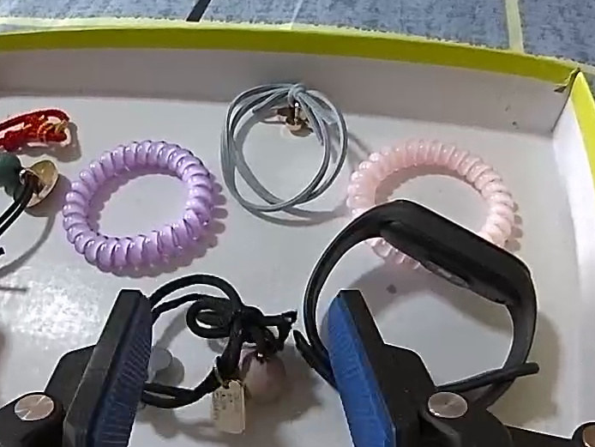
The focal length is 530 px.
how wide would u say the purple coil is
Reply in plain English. Around 53 mm, I'd say.
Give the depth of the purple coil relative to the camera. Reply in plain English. Its depth is about 167 mm.
